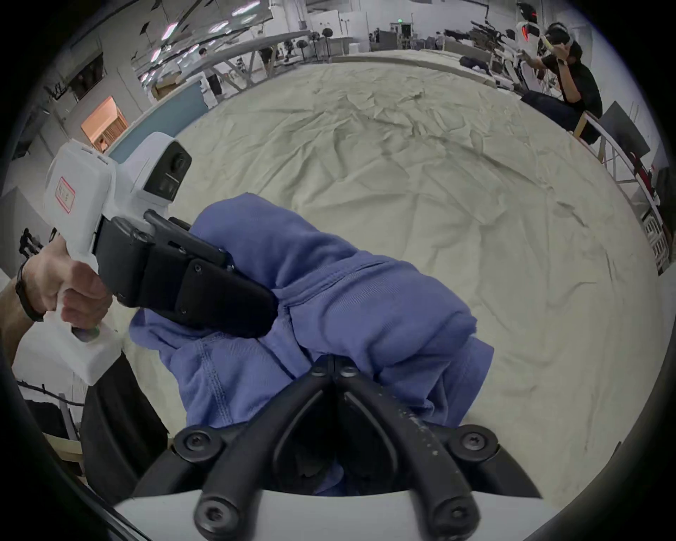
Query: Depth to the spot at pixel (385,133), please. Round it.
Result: About 9 inches
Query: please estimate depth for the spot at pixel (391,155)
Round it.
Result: About 8 inches
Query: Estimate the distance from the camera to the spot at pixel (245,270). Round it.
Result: About 4 inches
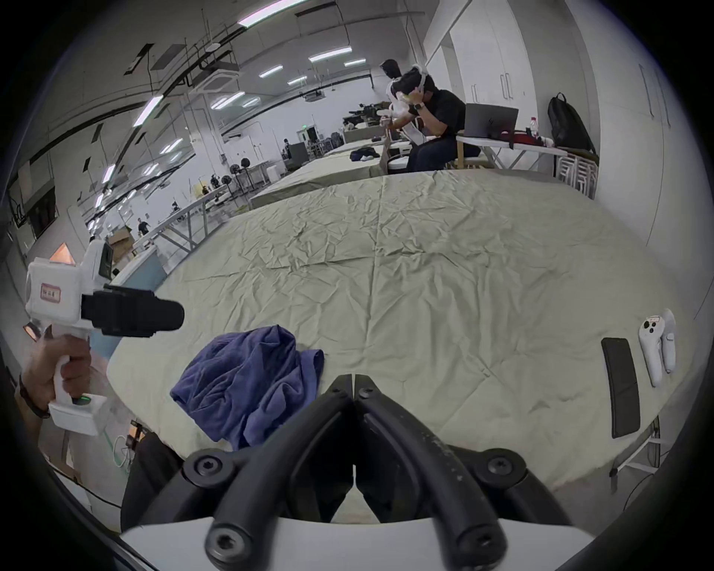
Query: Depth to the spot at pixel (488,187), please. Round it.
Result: About 25 inches
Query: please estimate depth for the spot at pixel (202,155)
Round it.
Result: About 214 inches
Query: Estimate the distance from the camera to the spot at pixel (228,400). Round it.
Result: About 8 inches
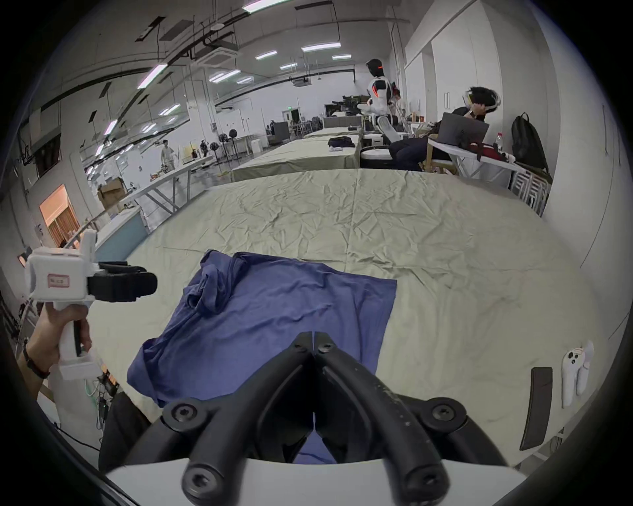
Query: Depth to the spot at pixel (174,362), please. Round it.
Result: About 10 inches
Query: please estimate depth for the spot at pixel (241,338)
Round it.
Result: About 12 inches
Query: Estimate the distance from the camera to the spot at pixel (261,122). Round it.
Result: About 222 inches
